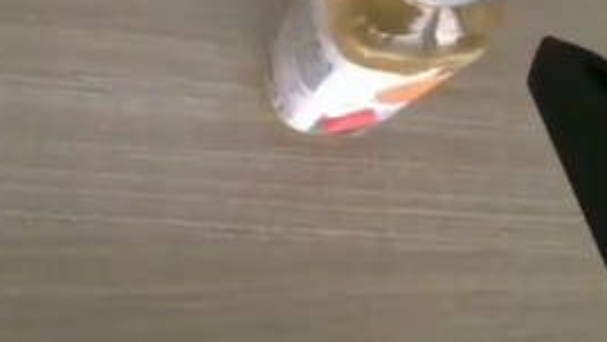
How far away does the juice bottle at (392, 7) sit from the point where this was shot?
Approx. 24.3 centimetres
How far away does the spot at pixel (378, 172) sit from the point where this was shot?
Approx. 39.3 centimetres
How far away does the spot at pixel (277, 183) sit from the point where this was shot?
Approx. 37.8 centimetres
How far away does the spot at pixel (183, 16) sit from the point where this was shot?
Approx. 37.7 centimetres
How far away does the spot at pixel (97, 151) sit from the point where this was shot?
Approx. 35.5 centimetres
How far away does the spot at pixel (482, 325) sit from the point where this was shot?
Approx. 39.6 centimetres
